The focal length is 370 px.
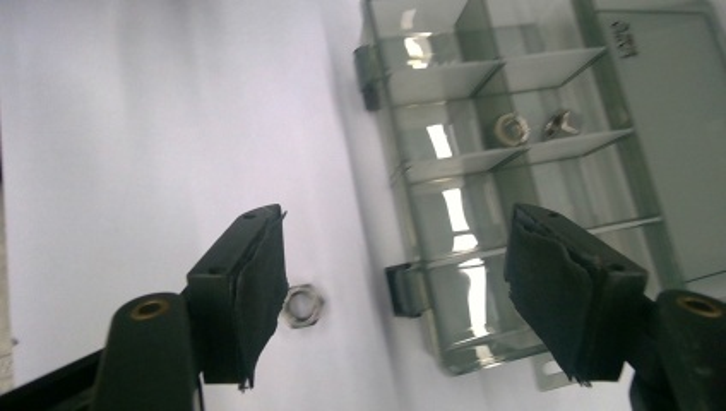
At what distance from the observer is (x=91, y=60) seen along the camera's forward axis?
210 millimetres

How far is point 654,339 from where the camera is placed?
6.1 centimetres

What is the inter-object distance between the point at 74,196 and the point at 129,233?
0.035 m

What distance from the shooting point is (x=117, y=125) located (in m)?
0.205

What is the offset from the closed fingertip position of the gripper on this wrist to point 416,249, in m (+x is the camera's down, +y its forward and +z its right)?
(0.014, 0.065, 0.017)

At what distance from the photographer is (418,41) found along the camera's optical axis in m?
0.237

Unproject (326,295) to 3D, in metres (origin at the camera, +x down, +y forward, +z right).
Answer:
(0.049, 0.203, -0.020)

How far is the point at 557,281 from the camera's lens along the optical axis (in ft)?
0.254

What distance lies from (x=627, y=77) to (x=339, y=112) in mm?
186

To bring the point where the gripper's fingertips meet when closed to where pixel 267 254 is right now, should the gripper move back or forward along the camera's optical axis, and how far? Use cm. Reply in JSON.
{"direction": "back", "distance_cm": 3.0}

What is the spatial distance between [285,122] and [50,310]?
0.154 m

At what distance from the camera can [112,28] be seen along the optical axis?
21.4 cm

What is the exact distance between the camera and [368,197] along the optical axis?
216 millimetres

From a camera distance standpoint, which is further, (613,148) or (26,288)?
(613,148)

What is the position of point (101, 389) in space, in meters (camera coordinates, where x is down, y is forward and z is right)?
(0.024, 0.048, -0.034)

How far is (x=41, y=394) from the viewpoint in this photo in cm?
5.5

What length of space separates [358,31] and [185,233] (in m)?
0.159

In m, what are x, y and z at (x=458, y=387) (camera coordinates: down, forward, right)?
(0.100, 0.203, 0.052)

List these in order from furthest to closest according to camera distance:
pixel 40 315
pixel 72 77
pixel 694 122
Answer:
pixel 694 122, pixel 72 77, pixel 40 315

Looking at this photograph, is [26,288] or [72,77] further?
[72,77]

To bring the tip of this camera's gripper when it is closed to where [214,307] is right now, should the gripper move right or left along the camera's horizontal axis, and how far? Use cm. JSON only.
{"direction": "left", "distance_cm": 3.5}

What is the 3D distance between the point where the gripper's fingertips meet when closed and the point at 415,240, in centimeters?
6.9

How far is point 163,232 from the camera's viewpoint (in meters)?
0.198

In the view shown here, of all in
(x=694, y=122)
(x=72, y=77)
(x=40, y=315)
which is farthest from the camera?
(x=694, y=122)

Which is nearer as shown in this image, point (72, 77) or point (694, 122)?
point (72, 77)

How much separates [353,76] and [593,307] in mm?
195

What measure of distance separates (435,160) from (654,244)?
0.125 metres
